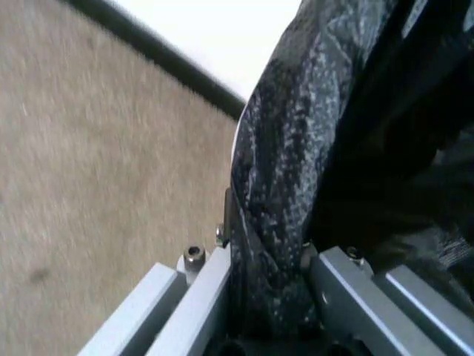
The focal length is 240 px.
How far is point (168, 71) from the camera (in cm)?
46.2
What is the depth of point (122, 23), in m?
0.398
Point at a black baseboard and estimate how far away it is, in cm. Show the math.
Position in the image: (127, 30)
Opposite edges: (148, 59), (161, 41)
Size in pixels = √((161 - 148)² + (59 - 41)²) = 22 px
Real size ≈ 4.0 cm
Distance from the camera = focal length × real size / size in pixels = 240 × 4.0 / 22 = 43.6 cm
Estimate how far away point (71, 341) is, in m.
0.318
